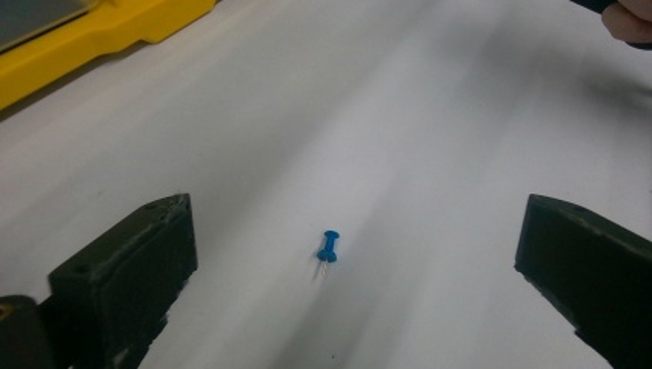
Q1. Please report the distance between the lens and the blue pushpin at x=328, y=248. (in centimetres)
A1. 15.3

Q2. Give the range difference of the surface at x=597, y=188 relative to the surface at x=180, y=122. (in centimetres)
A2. 2.8

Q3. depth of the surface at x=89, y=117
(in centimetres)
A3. 17.1

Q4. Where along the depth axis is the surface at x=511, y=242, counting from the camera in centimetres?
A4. 17.7

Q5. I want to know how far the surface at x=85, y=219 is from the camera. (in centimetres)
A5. 14.6

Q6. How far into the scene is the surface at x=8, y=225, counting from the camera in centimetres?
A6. 13.9

